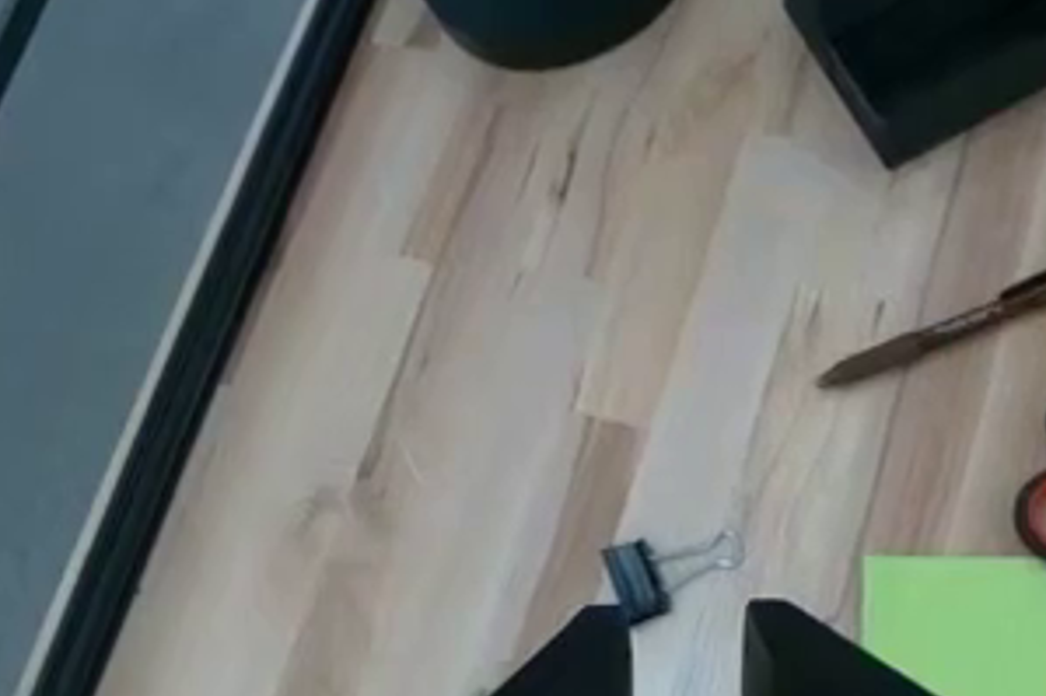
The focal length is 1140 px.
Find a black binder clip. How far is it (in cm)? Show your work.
Position in the image: (645, 571)
Edges: (613, 589), (740, 547)
Size in pixels = sqrt((740 - 613)^2 + (589 - 547)^2) = 134 px
True size: about 5.5 cm
Distance from the camera = focal length * true size / size in pixels = 1140 * 5.5 / 134 = 46.8 cm
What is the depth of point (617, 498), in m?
0.494
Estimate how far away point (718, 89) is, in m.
0.539
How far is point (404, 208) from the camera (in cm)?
57.3
